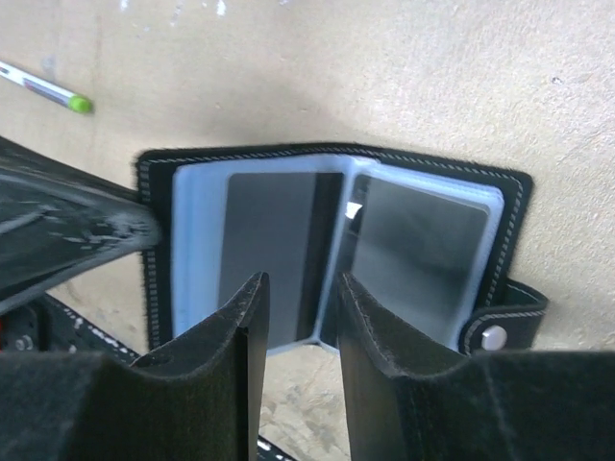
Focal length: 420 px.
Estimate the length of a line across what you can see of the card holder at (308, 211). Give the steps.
True size ≈ 13.0 cm
Edge pixels: (157, 245), (512, 250)
Apparent size = √((512 − 157)² + (250 − 245)²) = 355 px
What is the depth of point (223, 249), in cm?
15.7
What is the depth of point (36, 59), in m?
0.282
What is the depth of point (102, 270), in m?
0.299
